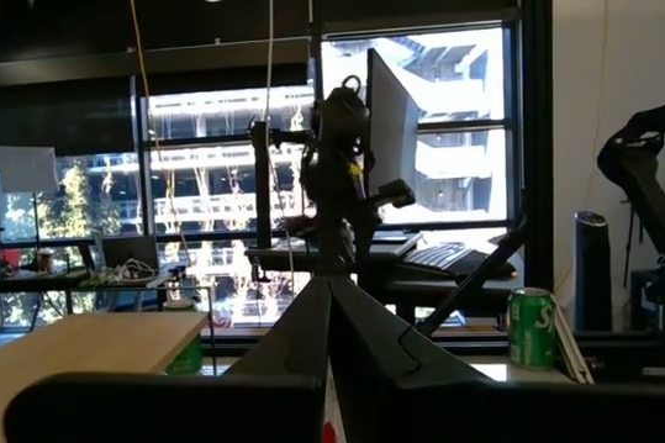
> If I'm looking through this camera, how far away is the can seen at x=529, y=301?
I'd estimate 604 mm.
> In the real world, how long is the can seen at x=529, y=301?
About 121 mm.
